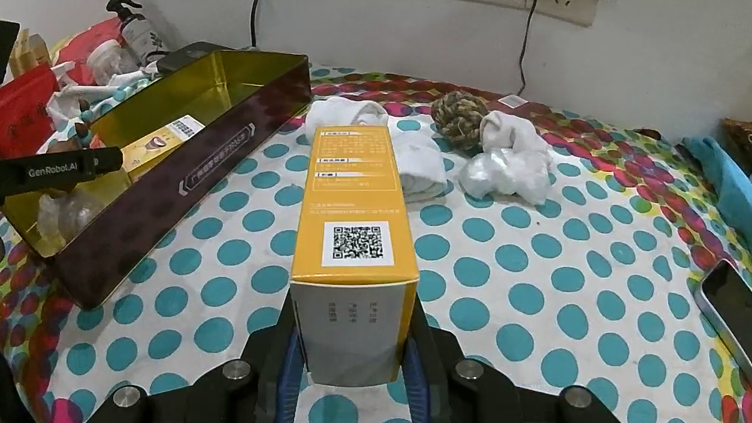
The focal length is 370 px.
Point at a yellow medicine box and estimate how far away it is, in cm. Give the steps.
Location: (354, 278)
Edges: (294, 251), (415, 260)
Span in the image = sqrt((415 - 294)^2 + (260 - 251)^2) = 121 px
Real span: about 2.9 cm
Distance = focal length * real span / span in the image = 370 * 2.9 / 121 = 8.9 cm
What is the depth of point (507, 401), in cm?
6.3
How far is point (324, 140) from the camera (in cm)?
13.4
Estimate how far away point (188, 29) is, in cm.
56.7
